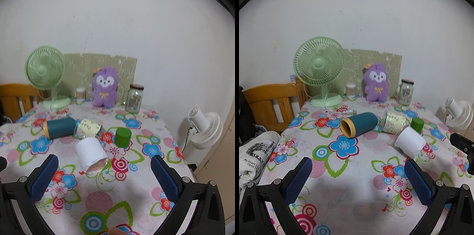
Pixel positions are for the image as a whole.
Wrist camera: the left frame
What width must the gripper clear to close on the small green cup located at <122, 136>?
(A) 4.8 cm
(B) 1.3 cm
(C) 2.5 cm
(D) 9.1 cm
A
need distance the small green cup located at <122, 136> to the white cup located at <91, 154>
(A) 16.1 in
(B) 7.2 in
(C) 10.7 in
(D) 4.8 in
D
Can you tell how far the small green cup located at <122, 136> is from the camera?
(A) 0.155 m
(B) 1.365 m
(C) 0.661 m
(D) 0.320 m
D
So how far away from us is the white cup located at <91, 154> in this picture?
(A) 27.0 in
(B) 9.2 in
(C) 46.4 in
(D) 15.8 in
B
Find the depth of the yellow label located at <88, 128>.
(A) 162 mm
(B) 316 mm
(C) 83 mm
B
